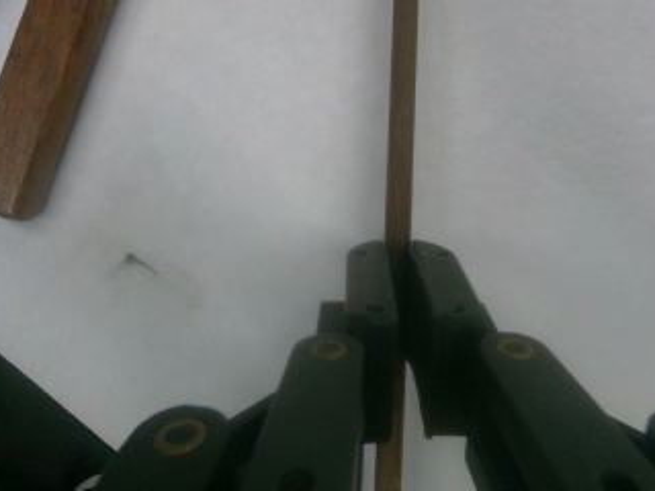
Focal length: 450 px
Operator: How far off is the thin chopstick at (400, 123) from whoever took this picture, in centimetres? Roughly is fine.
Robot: 9 centimeters
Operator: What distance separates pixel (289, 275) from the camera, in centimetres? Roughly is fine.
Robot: 12 centimeters
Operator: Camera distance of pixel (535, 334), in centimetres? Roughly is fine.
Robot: 12 centimeters
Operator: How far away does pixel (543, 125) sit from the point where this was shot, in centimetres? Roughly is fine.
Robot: 11 centimeters
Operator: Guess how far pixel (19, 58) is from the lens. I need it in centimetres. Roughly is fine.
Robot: 11 centimeters
